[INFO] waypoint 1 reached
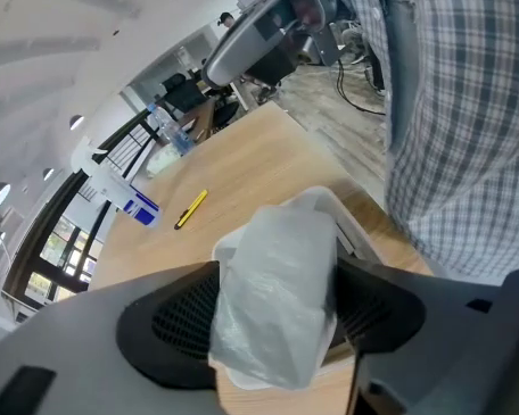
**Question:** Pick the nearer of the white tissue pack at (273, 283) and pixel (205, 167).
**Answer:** white tissue pack at (273, 283)

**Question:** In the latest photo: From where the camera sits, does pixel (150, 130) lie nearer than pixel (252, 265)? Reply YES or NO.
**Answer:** NO.

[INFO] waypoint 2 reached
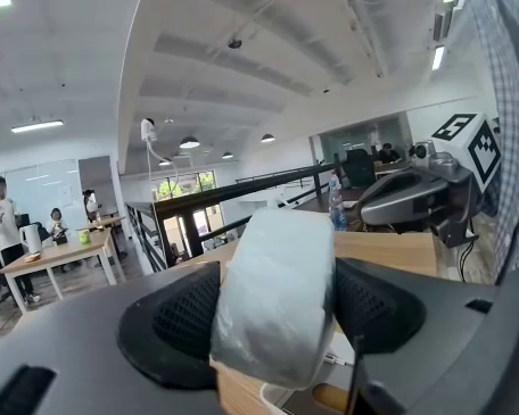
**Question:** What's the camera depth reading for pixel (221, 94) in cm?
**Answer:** 395.2

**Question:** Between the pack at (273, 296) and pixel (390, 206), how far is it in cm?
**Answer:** 15.9

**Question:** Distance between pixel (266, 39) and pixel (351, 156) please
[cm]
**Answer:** 276.4

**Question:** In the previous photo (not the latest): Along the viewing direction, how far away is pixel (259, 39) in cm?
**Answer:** 10.5

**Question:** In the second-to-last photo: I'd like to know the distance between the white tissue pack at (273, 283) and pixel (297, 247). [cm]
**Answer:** 2.1

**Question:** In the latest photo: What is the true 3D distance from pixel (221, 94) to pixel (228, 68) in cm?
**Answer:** 99.5

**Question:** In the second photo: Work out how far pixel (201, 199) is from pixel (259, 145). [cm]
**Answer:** 539.1

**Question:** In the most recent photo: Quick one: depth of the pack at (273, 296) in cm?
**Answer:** 7.9

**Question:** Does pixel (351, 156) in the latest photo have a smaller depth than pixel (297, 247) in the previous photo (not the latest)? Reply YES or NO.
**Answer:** NO.

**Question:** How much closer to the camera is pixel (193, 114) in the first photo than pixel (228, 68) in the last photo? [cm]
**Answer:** 187.0

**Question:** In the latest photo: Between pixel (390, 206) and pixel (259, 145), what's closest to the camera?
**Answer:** pixel (390, 206)

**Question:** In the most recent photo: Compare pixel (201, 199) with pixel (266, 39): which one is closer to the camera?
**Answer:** pixel (201, 199)

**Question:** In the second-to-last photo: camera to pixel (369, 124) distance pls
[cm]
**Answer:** 116.8

